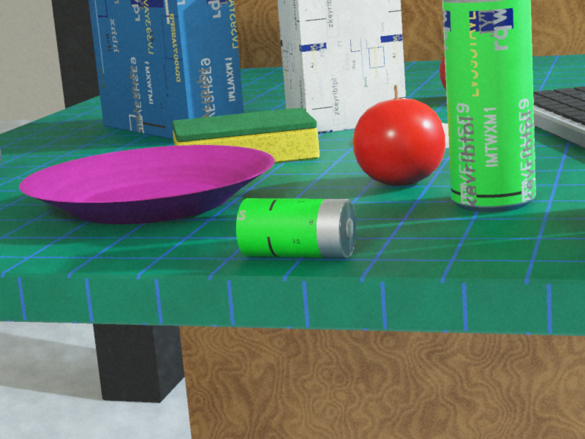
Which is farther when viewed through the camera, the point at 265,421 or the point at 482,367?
the point at 265,421

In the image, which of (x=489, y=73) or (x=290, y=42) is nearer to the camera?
(x=489, y=73)

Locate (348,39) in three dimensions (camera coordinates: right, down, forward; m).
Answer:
(0.048, -0.156, 1.022)

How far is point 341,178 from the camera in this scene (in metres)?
0.86

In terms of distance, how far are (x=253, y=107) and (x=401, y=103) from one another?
42.1 cm

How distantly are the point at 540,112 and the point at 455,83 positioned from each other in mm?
274

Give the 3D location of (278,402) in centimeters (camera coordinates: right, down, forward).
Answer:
(-2.0, 25.2, 163.2)

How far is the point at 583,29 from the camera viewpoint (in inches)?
54.65

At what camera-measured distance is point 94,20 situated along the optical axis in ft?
3.71

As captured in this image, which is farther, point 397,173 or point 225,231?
point 397,173

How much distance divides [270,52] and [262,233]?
872mm

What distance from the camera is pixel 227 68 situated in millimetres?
1050

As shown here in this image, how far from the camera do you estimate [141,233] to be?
2.462ft

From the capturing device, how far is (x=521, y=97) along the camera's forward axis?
2.346ft

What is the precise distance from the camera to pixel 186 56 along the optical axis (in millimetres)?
1022

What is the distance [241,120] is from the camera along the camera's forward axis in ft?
3.12

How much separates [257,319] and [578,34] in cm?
86.9
